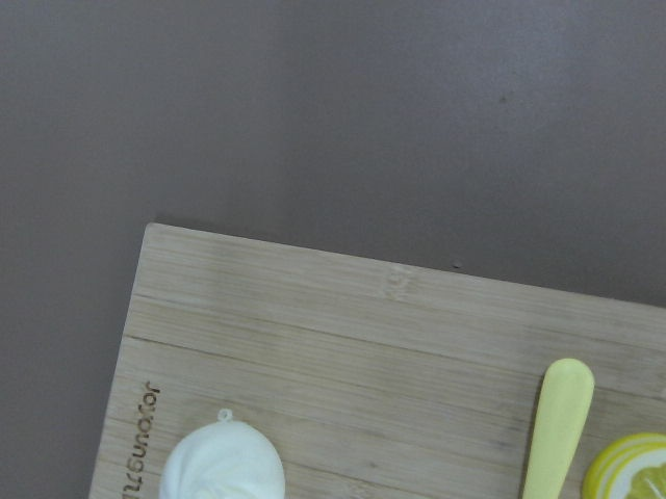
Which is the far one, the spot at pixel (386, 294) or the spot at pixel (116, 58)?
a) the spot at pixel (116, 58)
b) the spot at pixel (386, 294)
a)
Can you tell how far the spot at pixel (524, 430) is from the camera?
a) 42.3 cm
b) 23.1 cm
b)
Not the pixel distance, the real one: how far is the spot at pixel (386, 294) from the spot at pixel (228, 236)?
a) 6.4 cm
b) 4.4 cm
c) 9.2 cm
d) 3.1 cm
c)
